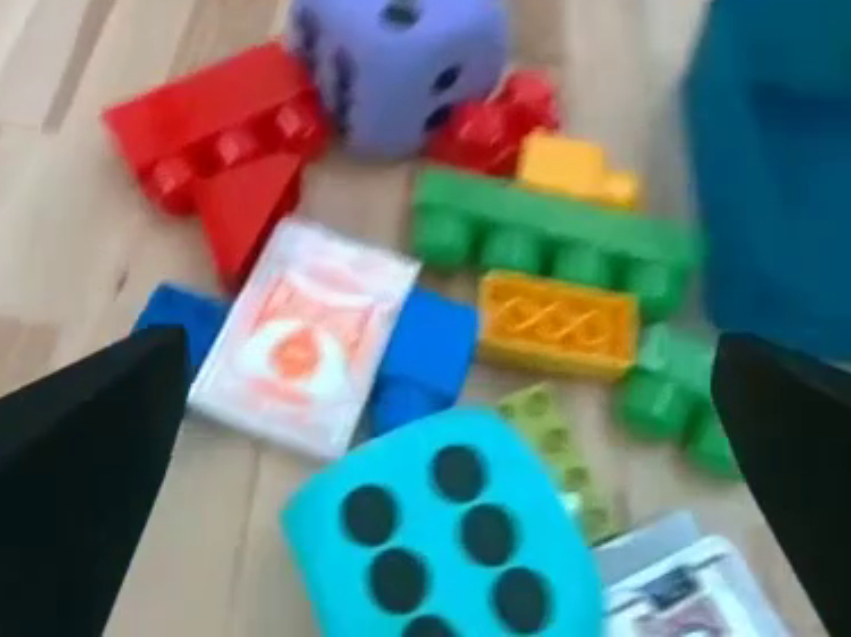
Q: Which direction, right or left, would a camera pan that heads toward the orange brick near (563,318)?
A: right
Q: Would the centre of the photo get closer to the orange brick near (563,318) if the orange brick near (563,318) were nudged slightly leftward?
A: yes
